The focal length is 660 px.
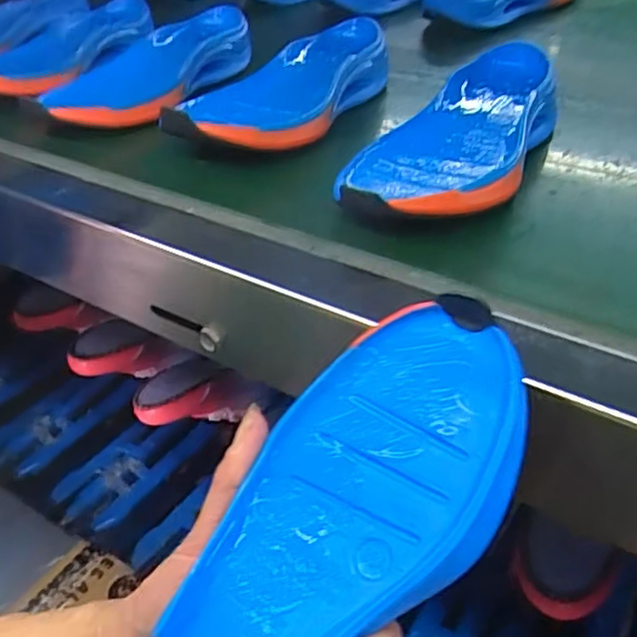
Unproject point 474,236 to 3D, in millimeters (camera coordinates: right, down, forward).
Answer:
(89, -47, 380)

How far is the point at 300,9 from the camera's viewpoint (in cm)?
77.6

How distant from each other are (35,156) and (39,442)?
1.453ft

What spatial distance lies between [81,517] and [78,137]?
426 mm

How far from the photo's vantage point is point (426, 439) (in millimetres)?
261

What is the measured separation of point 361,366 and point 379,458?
3.9 centimetres

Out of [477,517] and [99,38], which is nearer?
[477,517]

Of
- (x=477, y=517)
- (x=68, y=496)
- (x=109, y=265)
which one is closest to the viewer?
(x=477, y=517)

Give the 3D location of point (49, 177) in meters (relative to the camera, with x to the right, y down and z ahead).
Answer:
(-0.191, -0.100, 0.471)

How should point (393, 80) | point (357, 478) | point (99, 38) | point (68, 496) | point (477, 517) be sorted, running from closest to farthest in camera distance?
1. point (477, 517)
2. point (357, 478)
3. point (393, 80)
4. point (99, 38)
5. point (68, 496)

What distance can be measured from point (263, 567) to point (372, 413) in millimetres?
75

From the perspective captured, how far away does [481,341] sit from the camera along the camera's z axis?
261 millimetres

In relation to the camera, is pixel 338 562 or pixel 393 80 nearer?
pixel 338 562

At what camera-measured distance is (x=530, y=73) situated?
1.634 feet

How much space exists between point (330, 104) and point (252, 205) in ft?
0.412

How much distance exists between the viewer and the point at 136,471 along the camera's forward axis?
779 mm

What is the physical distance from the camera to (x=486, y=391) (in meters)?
0.256

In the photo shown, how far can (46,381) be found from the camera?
890 mm

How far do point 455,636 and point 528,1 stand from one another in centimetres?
63.2

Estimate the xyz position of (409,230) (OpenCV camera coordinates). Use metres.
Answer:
(0.052, -0.051, 0.381)

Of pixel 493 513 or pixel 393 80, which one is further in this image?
pixel 393 80

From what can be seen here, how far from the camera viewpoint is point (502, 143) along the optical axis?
0.427m

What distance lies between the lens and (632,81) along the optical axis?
0.605 meters
